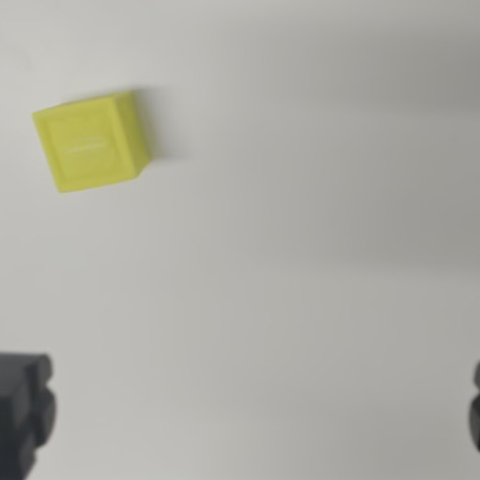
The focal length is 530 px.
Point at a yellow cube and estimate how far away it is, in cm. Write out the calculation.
Pixel: (93, 140)
Endpoints: (45, 154), (147, 130)
Apparent size = √((147 - 45)² + (154 - 130)²) = 105 px
Physical size ≈ 7.6 cm
Distance from the camera = focal length × physical size / apparent size = 530 × 7.6 / 105 = 38.4 cm
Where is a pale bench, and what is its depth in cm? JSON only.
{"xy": [343, 236], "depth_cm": 43.3}
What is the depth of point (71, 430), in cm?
48.5
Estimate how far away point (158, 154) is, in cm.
40.6
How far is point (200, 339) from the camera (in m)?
0.460
